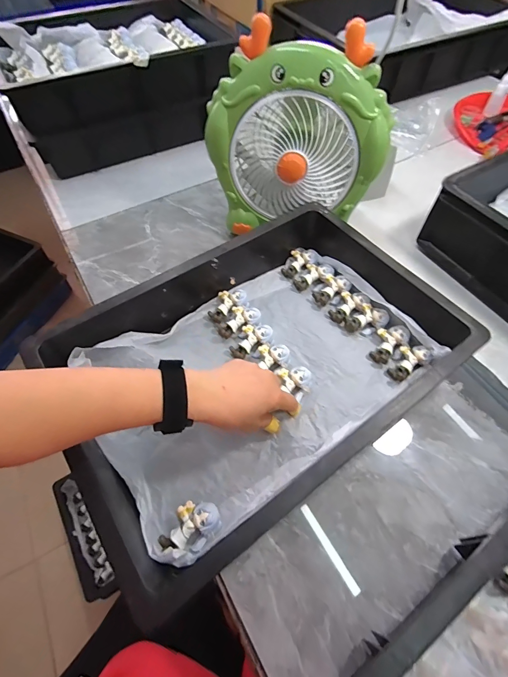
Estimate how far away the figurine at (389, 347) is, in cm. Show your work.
Endpoints: (372, 361), (406, 328)
Real size ≈ 6.6 cm
Size in the image = √((406 − 372)² + (361 − 328)²) = 47 px
Focal length ≈ 340 px
Distance = focal length × real size / size in the image = 340 × 6.6 / 47 = 47.7 cm
